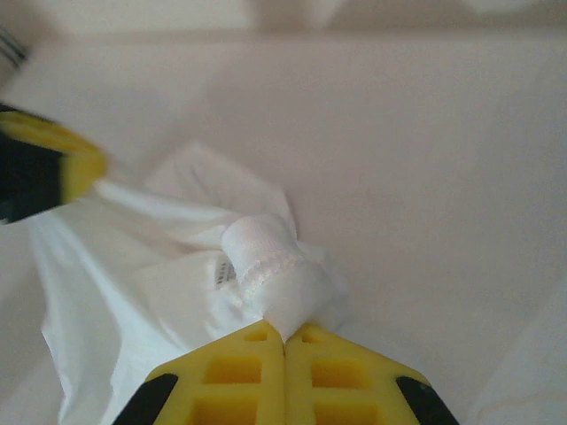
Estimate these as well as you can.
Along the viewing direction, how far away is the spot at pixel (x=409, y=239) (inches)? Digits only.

13.3

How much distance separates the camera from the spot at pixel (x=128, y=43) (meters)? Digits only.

0.609

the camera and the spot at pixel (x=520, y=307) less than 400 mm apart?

yes

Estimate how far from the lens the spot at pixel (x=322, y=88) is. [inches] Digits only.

17.7

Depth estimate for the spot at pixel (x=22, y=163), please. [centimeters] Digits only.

19.3

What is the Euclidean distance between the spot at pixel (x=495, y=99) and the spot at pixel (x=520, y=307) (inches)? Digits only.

8.9

